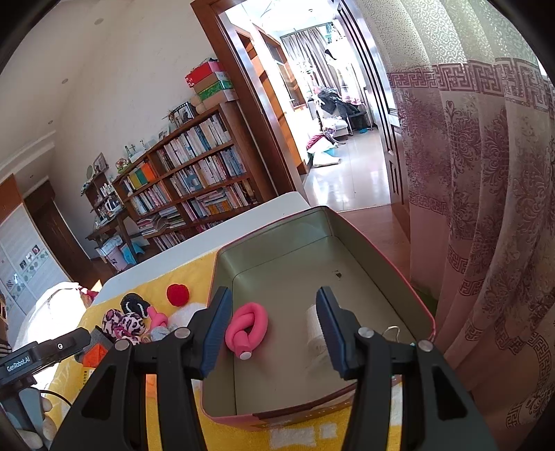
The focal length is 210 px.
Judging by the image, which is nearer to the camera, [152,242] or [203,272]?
[203,272]

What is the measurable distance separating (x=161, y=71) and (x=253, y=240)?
6.062ft

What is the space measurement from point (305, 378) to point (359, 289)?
0.114 meters

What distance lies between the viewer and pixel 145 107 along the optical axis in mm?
1402

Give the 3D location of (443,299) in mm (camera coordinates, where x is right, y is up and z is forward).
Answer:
(505, -187, 459)

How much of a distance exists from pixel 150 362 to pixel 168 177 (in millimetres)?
1880

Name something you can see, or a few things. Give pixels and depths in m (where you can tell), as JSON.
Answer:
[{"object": "patterned curtain", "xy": [486, 207]}, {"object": "red tin box", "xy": [409, 295], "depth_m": 0.134}, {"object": "white spool", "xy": [314, 329], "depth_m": 0.205}]

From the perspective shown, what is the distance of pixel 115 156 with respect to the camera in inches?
71.75

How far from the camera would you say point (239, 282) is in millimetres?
320

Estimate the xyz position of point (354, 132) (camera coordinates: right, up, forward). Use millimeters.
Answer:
(1694, 2177, 3816)

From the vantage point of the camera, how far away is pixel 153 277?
486 mm

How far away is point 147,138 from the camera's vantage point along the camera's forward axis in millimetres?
1588

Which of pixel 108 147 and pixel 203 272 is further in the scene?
pixel 108 147

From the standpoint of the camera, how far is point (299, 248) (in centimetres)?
33.2

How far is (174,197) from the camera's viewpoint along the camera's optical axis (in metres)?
1.724

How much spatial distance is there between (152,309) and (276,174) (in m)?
1.411

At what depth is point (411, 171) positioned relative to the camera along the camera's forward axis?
571mm

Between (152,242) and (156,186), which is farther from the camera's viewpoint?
(152,242)
